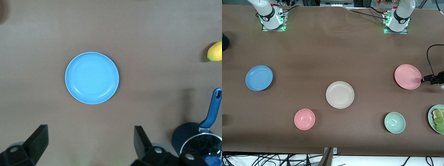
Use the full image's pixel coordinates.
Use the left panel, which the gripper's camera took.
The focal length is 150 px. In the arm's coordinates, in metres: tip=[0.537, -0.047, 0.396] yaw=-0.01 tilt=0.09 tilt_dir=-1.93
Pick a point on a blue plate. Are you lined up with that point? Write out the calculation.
Blue plate: pixel (91, 78)
Going straight down, the gripper lands at: (101, 71)
Offset right in the image ≈ -0.036 m
Offset up in the image ≈ -0.026 m
Image right, in the arm's axes = (cos(yaw), sin(yaw)) = (cos(-0.01), sin(-0.01)) = (1.000, -0.010)
Image up, in the arm's axes = (-sin(yaw), cos(yaw)) = (0.010, 1.000)
Move = offset right × image right + offset up × image up = -0.036 × (1.000, -0.010) + (-0.026) × (0.010, 1.000) = (-0.036, -0.026) m
Target = tip + move = (0.537, -0.047) + (-0.036, -0.026) = (0.501, -0.073) m
Length of the move = √((-0.036)² + (-0.026)²) = 0.044 m
Lined up (within 0.02 m)? 0.044 ≥ 0.02, so no
